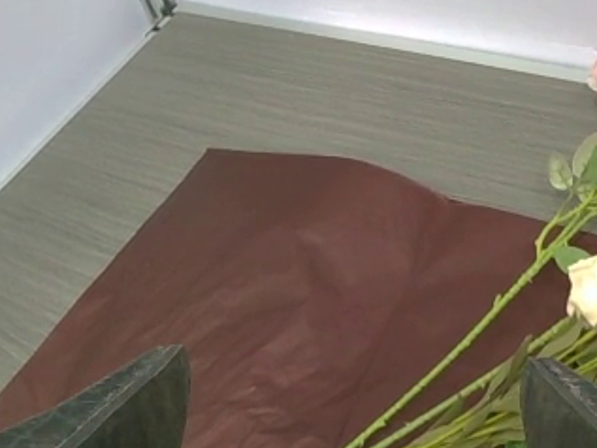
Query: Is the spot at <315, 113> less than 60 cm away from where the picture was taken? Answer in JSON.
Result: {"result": false}
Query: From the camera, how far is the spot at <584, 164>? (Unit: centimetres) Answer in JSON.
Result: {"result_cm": 52.4}
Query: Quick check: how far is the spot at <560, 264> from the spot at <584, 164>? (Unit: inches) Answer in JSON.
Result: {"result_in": 3.8}
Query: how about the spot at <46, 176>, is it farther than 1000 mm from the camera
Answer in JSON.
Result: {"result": false}
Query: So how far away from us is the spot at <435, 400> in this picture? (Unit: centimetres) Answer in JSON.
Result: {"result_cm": 47.7}
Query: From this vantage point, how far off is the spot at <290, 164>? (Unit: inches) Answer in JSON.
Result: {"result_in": 26.2}
